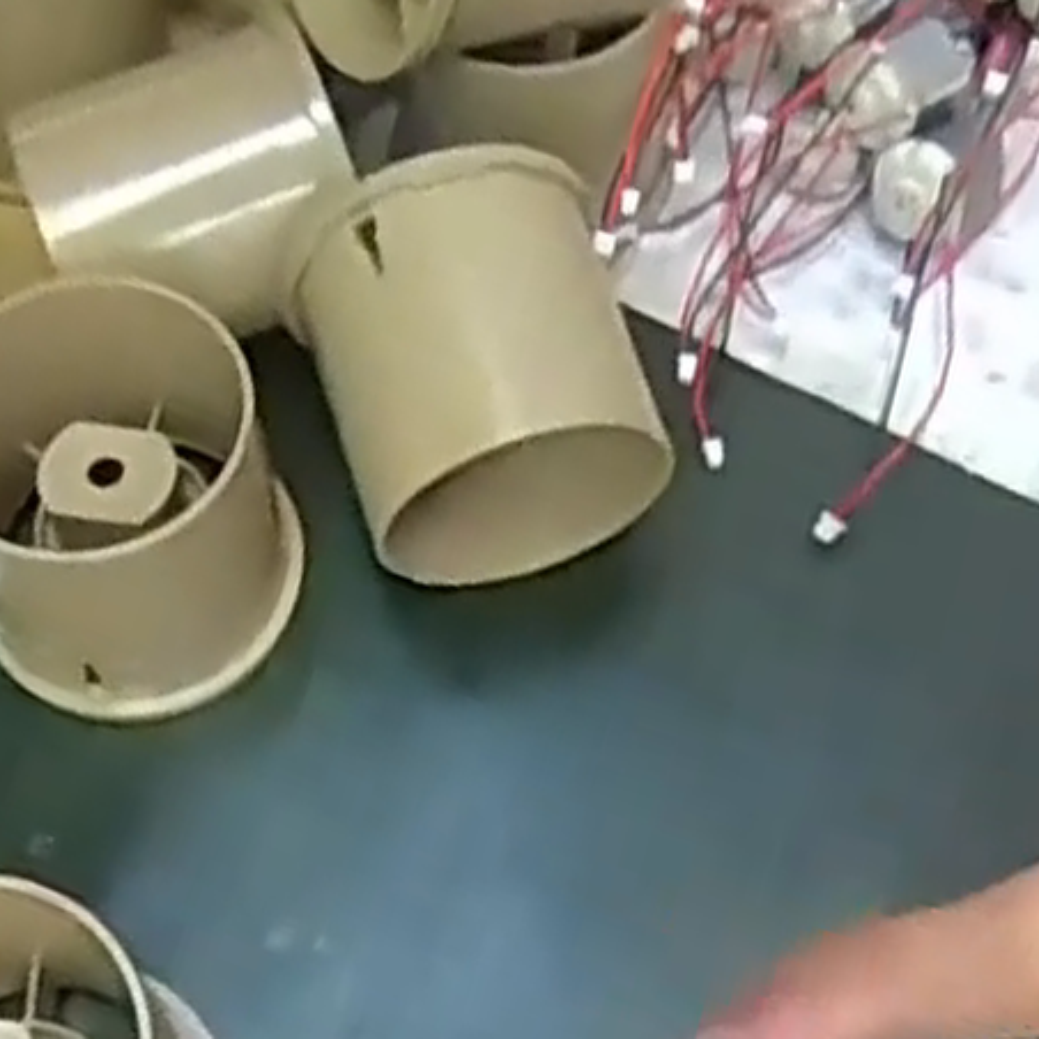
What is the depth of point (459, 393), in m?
0.27
